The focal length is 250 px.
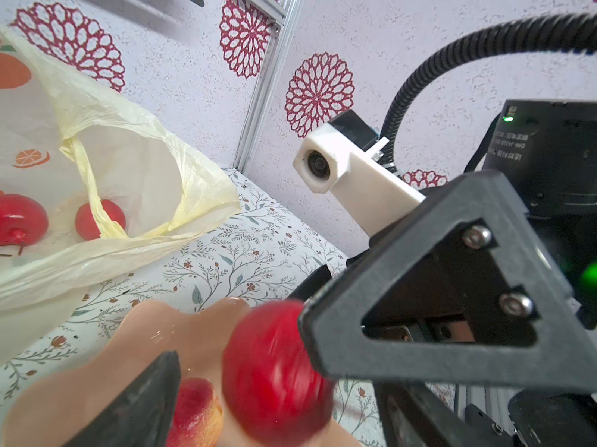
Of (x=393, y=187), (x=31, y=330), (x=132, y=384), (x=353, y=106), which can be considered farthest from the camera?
(x=353, y=106)

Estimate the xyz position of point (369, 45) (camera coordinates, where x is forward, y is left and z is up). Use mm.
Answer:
(576, -157, 378)

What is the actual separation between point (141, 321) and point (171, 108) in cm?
51.6

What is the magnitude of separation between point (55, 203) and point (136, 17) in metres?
0.35

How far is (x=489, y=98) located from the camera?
1.622 ft

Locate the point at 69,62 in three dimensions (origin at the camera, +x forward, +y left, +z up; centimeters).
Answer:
(39.9, 39.5, 26.2)

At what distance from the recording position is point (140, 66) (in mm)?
483

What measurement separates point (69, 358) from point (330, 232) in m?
0.59

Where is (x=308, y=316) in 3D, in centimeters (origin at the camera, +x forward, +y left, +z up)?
(7.2, -0.2, -2.5)

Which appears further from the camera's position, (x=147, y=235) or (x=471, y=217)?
(x=147, y=235)

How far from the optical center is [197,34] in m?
0.54

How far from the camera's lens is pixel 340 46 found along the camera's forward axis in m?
0.61

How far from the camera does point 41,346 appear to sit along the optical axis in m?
0.22

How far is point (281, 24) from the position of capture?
0.66 m

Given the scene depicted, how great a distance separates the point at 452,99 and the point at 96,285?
670 millimetres

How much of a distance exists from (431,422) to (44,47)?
2.021ft

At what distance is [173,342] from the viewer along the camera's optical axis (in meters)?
0.25

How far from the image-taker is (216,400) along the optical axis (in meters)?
0.21

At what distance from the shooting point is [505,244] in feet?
0.24

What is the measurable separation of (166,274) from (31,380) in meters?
0.17

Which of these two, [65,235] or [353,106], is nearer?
[65,235]

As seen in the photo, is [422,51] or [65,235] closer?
[65,235]

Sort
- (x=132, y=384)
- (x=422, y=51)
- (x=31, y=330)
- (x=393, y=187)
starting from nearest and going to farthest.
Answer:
(x=132, y=384) < (x=393, y=187) < (x=31, y=330) < (x=422, y=51)
